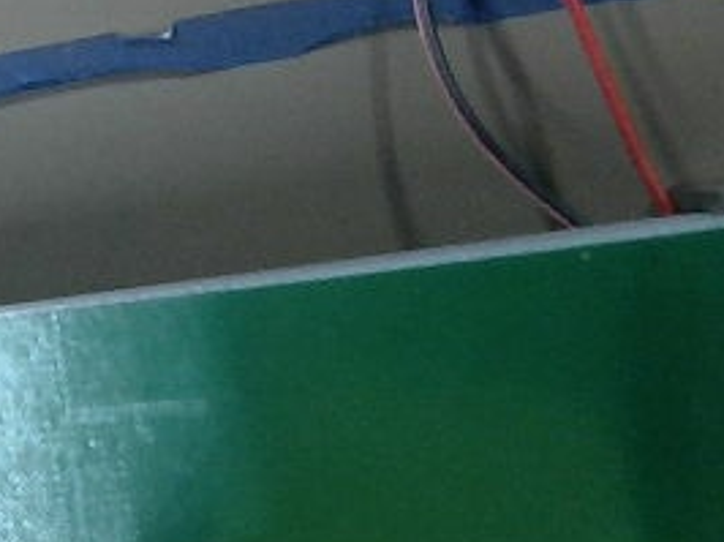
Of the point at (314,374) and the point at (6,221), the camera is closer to the point at (314,374).
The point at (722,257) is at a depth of six inches.
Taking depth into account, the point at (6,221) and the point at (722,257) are five inches apart.
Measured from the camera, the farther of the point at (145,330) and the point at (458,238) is the point at (458,238).
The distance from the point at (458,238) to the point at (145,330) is three inches.
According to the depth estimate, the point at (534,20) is nine inches from the camera.
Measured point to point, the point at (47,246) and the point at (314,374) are four inches apart.
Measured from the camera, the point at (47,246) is nine inches away.
